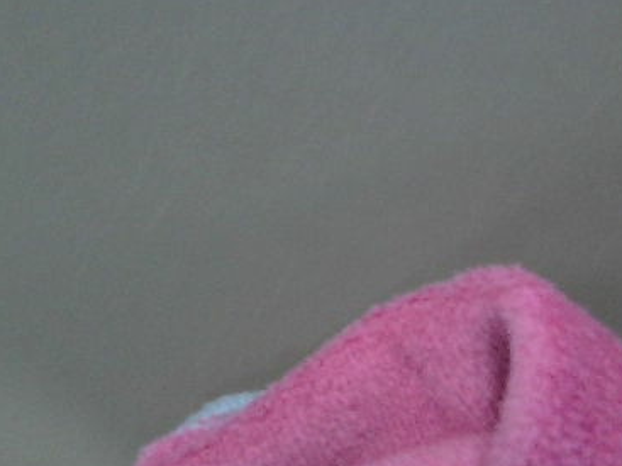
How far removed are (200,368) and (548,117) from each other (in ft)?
0.285

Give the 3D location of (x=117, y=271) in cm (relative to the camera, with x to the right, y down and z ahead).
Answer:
(-3.9, 0.8, 16.4)

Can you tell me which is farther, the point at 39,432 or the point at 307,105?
the point at 39,432

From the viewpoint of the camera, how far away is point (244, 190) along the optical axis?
0.516ft

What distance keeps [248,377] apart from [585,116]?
0.281 feet

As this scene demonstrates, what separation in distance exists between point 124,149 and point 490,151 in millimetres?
72

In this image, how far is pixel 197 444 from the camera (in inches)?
6.04

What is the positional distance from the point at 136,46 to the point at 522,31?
0.074 meters

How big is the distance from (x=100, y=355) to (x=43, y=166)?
40 mm

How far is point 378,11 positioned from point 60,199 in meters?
0.073

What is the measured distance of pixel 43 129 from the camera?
160mm

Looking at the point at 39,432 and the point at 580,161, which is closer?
the point at 580,161

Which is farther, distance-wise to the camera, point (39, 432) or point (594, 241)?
point (39, 432)

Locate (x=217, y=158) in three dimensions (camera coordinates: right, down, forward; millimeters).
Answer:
(-18, -15, 157)

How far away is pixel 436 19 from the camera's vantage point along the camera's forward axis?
0.147 meters

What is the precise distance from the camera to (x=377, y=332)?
0.144m

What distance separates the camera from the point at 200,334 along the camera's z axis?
0.164 metres

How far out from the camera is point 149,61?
0.155 m

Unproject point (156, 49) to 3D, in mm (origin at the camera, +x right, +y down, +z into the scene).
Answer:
(-29, -35, 154)

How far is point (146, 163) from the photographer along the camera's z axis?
0.521 feet

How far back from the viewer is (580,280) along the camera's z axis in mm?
153
